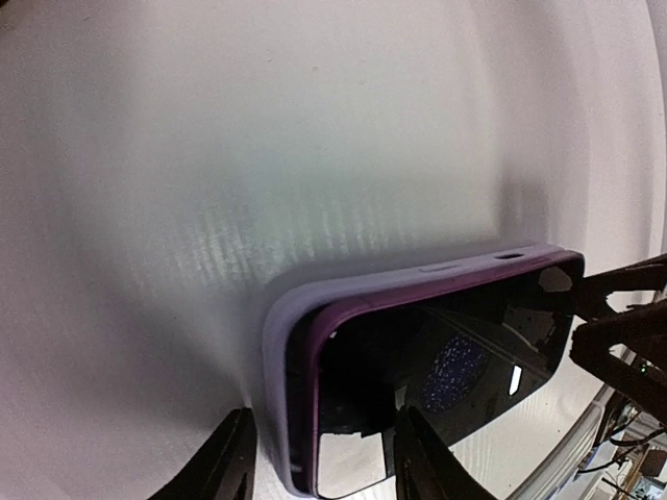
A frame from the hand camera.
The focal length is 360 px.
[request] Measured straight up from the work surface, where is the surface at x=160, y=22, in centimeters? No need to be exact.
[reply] 0 centimetres
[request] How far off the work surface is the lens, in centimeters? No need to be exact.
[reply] 8 centimetres
